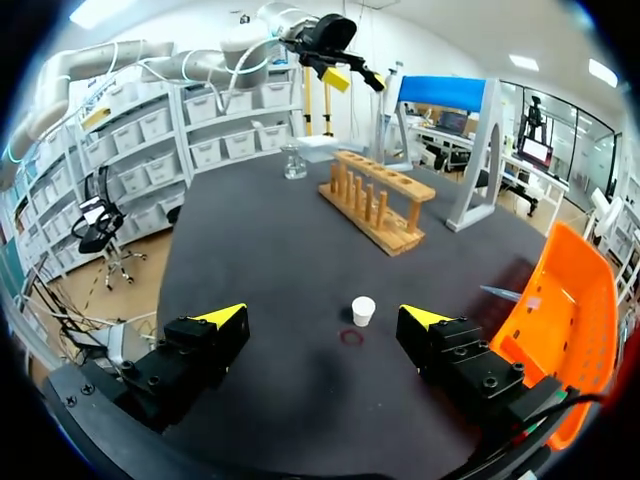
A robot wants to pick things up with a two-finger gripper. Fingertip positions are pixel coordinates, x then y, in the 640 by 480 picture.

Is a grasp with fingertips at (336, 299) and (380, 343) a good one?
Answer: Yes

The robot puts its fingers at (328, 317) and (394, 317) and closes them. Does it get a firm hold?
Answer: Yes

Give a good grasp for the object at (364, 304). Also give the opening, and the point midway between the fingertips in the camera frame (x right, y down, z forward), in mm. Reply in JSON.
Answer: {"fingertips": [[341, 314], [382, 319]], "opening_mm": 42, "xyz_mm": [37, 83, 195]}

